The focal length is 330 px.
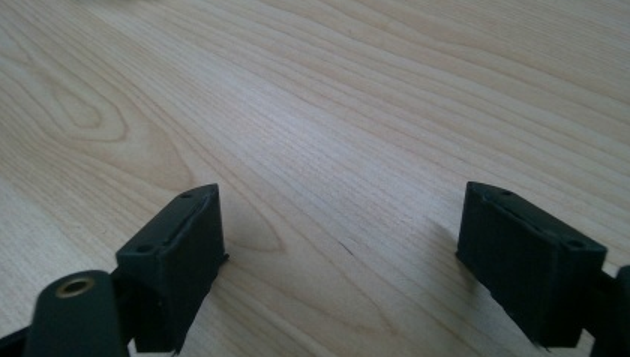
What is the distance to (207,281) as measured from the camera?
3.30 inches

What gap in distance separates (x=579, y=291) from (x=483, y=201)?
1.02 inches

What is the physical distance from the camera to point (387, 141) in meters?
0.129

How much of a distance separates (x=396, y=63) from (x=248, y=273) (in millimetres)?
111

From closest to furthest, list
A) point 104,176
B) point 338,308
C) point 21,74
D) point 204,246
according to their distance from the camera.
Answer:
point 204,246 < point 338,308 < point 104,176 < point 21,74

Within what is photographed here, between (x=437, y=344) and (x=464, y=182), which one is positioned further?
(x=464, y=182)

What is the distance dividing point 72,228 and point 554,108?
19.2 centimetres

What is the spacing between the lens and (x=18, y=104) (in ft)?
0.444

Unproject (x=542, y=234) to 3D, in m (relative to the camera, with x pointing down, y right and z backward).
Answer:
(0.011, 0.045, -0.064)

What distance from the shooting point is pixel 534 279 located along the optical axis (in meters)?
0.065

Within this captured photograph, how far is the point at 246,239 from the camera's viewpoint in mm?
108

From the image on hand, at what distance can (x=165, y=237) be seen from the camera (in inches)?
2.53

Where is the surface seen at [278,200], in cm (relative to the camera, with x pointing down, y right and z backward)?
(0.8, -1.3, -11.6)

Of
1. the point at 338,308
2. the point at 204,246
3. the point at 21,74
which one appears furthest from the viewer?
the point at 21,74

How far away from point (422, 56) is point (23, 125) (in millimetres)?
173

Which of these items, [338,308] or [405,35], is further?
[405,35]

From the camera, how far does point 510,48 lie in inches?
6.03

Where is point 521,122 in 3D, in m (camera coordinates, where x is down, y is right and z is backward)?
(-0.023, 0.085, -0.134)

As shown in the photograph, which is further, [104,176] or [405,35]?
[405,35]

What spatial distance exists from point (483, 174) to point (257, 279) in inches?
3.56

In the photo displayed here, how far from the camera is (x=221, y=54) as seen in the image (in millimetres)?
150

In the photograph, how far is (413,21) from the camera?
6.38 inches

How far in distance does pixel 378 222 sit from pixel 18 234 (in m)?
0.122
